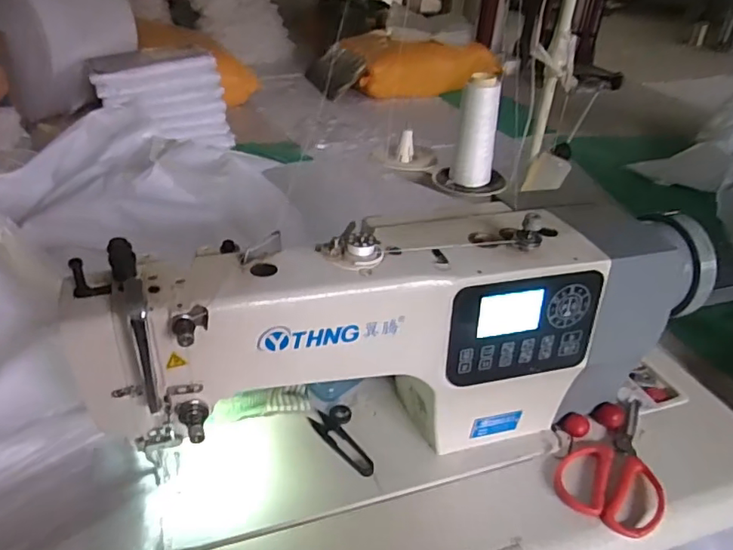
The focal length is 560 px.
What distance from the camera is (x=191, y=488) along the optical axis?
0.54 metres

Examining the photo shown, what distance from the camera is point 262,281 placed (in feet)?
1.46

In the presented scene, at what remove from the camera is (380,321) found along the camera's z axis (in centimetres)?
46.9

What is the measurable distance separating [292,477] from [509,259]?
1.007ft

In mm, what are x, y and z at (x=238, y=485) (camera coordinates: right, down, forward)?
(-129, 212, 556)

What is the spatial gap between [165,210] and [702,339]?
1.59 m

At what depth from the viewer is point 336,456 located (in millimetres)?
583

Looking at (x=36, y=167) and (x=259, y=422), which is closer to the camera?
(x=259, y=422)

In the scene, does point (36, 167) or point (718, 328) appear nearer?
point (36, 167)

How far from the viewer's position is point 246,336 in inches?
17.02

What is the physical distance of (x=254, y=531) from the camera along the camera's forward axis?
1.707 ft

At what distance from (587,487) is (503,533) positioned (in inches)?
4.47

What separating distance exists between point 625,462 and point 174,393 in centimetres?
46.5

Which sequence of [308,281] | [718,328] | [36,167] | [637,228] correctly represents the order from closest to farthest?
[308,281] → [637,228] → [36,167] → [718,328]

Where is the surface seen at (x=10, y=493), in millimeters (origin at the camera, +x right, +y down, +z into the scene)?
(-345, 211, 529)

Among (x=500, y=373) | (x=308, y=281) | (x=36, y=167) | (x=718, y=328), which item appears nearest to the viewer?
(x=308, y=281)

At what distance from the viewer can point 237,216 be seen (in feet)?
3.69

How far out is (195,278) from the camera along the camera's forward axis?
0.44 meters

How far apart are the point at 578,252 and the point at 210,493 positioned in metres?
0.42

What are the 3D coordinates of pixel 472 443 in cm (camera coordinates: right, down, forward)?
(11.6, 18.5, 61.3)

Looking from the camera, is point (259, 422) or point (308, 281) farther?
point (259, 422)

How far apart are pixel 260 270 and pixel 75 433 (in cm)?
29.3

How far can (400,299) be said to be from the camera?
464mm
